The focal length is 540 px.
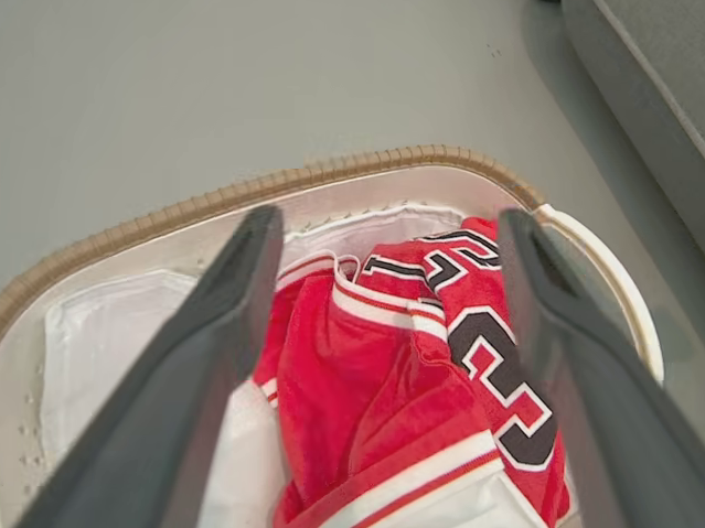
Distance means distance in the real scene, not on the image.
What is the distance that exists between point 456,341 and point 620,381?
19.5 centimetres

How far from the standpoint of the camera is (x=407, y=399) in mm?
258

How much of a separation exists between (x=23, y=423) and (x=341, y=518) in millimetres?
142

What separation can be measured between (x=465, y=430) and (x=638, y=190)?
0.402m

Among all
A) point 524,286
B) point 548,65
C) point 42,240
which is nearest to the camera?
point 524,286

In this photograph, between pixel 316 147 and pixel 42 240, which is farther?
pixel 316 147

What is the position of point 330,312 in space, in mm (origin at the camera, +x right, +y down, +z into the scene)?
(-11, 25, 296)

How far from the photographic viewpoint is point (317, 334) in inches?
11.86

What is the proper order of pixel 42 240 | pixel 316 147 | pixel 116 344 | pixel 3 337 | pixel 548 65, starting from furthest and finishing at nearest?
1. pixel 548 65
2. pixel 316 147
3. pixel 42 240
4. pixel 116 344
5. pixel 3 337

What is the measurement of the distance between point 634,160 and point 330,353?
16.42 inches

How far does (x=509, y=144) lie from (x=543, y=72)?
4.62 inches

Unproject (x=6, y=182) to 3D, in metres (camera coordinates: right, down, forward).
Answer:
(-0.247, -0.059, 0.388)

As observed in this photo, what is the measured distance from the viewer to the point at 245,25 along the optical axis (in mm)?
482

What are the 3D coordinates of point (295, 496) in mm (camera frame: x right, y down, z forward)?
(-27, 114, 282)

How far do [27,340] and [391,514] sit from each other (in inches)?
6.60

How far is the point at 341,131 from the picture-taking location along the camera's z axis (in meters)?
0.465

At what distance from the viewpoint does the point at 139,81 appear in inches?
17.26

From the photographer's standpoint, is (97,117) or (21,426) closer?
(21,426)

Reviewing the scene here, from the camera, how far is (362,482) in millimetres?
238

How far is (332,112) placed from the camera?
470 millimetres

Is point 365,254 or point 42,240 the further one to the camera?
point 42,240

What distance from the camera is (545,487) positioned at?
10.44 inches

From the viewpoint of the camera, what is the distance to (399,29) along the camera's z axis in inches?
20.66
